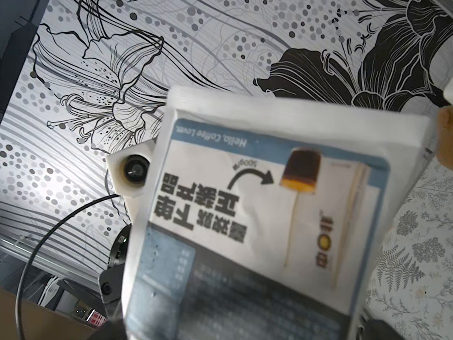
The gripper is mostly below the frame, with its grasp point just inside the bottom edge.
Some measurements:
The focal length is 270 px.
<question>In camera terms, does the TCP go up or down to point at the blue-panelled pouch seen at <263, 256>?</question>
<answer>up</answer>
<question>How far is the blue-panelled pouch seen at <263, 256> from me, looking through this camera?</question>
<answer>roughly 3 in</answer>
